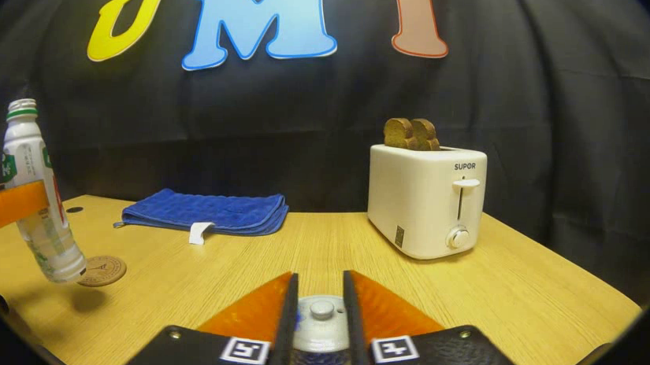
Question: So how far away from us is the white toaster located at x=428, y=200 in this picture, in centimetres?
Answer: ~28.8 centimetres

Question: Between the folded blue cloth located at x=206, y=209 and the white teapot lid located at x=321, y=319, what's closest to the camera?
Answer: the white teapot lid

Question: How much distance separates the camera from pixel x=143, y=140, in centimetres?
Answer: ~49.2 centimetres

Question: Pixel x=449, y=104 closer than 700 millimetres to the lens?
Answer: yes

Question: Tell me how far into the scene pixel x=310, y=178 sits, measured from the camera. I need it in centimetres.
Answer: ~53.8 centimetres

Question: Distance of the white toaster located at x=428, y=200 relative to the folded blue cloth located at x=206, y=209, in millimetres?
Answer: ~407 millimetres

